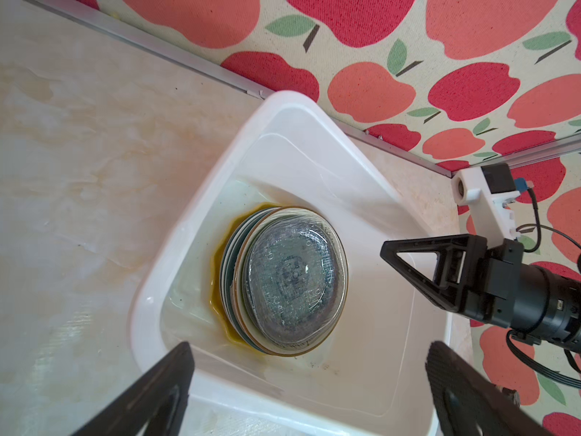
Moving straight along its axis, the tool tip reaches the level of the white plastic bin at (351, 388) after 142 millimeters.
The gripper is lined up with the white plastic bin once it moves 56 millimeters to the right and 276 millimeters down.
